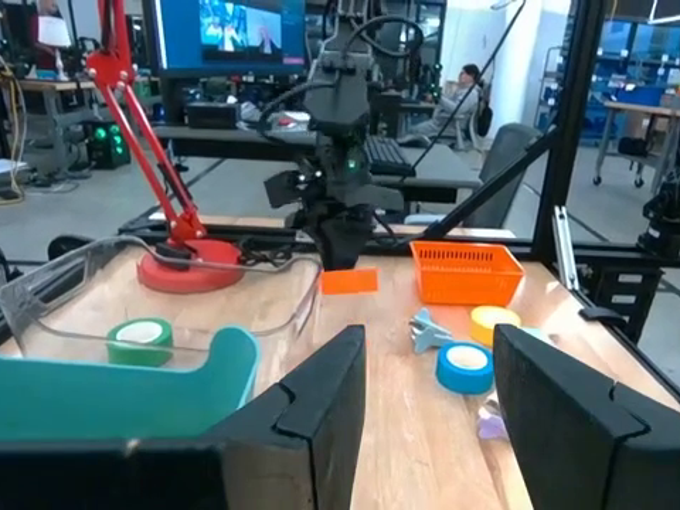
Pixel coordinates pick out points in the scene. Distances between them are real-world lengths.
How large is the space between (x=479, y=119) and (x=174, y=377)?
460.9 centimetres

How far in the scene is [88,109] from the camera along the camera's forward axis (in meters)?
4.47

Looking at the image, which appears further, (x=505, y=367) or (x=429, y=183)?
(x=429, y=183)

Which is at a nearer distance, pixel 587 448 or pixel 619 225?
pixel 587 448

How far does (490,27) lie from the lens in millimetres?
4640

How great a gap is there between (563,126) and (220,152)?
2.477 feet

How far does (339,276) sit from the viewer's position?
504 mm

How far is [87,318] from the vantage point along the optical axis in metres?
0.58

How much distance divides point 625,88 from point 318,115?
17.009 ft

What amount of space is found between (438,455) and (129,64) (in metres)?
0.60

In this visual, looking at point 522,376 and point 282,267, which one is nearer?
point 522,376

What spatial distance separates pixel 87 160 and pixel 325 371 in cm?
520.5

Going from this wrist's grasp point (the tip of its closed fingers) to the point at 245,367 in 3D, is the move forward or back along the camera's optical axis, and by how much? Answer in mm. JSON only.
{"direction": "forward", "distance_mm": 222}

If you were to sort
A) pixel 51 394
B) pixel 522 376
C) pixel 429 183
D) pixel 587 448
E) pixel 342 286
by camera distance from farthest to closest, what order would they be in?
pixel 429 183, pixel 342 286, pixel 51 394, pixel 522 376, pixel 587 448

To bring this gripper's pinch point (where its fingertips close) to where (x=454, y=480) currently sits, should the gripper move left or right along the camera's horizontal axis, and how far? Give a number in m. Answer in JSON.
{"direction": "right", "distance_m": 0.071}

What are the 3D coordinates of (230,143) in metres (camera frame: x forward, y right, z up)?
(1.096, -0.252, 0.258)

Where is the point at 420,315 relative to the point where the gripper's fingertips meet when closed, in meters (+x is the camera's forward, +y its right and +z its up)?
(0.447, 0.078, -0.054)

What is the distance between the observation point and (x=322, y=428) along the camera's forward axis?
6.3 centimetres

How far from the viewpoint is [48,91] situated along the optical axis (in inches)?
159.23

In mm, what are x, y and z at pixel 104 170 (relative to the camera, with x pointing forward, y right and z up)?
(4771, -2321, 834)

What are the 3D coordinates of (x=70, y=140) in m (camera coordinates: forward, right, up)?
(4.411, -2.442, 1.038)

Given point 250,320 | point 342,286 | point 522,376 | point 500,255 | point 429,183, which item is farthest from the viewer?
point 429,183

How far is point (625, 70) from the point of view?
182.63 inches

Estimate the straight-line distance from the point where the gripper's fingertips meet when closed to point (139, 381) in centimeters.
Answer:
32.3

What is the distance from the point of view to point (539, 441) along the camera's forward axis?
0.255 ft

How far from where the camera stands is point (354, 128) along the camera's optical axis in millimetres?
466

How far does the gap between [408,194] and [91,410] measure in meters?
0.85
